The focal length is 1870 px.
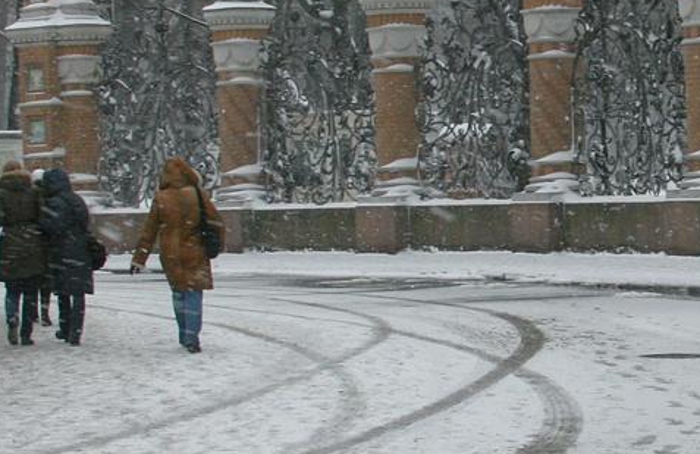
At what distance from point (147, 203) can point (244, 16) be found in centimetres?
340

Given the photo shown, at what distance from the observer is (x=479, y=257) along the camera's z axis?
22.6m

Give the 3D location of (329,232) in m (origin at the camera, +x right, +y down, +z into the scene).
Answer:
(-0.27, 0.08, 24.74)

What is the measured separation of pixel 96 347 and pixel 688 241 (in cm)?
903

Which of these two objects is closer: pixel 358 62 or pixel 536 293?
pixel 536 293

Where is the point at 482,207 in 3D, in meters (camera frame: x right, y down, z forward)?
(1.65, -0.24, 23.25)

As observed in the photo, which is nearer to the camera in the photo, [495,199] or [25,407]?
[25,407]

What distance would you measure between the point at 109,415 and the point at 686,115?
12.5 meters

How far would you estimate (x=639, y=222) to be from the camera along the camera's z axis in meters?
21.4

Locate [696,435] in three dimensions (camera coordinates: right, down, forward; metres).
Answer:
(1.56, 0.94, 8.39)

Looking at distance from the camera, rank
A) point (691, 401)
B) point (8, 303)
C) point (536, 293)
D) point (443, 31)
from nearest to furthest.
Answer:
1. point (691, 401)
2. point (8, 303)
3. point (536, 293)
4. point (443, 31)

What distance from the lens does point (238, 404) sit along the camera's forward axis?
10208 millimetres

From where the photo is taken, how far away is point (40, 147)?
1060 inches

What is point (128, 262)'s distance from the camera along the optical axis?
994 inches

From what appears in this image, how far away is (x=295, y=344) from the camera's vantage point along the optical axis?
1343cm

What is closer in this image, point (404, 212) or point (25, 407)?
point (25, 407)

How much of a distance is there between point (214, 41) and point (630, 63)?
631 cm

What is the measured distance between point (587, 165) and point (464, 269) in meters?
2.90

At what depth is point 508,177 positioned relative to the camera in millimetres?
23661

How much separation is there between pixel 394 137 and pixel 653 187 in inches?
148

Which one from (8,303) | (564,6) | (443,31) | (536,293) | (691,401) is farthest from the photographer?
(443,31)

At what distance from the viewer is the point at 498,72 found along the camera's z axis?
77.1 feet

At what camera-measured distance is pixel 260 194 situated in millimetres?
25644
